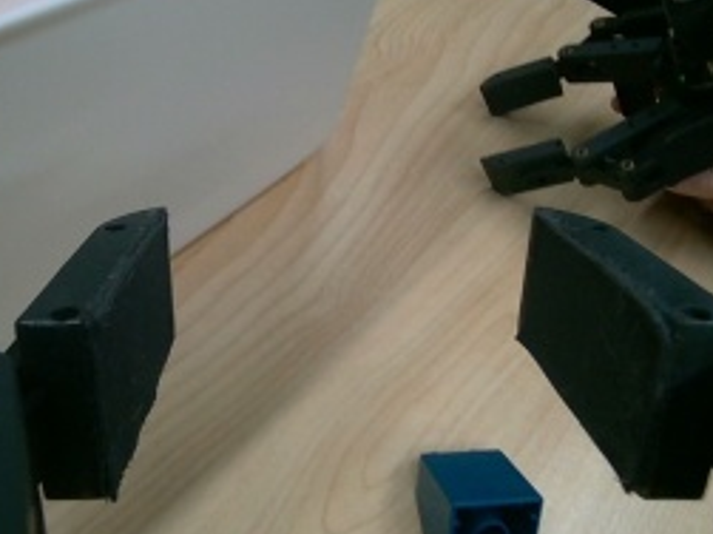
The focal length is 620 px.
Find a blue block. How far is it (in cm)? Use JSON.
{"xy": [475, 498], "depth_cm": 19.5}
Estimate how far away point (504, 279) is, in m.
0.285
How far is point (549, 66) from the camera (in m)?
0.323
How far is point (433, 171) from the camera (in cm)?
31.9
